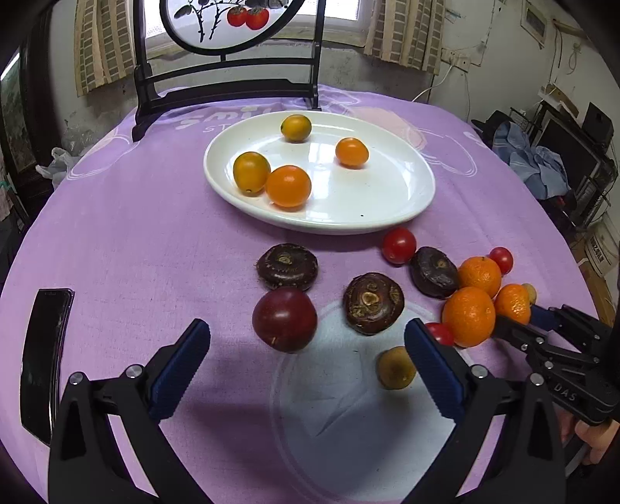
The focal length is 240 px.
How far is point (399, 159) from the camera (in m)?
0.279
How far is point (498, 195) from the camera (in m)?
0.281
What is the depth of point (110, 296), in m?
0.149
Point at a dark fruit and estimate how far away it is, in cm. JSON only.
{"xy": [373, 298], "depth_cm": 15.1}
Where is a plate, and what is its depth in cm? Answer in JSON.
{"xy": [382, 195], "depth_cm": 23.9}
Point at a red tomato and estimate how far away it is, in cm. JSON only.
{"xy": [399, 247], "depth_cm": 17.8}
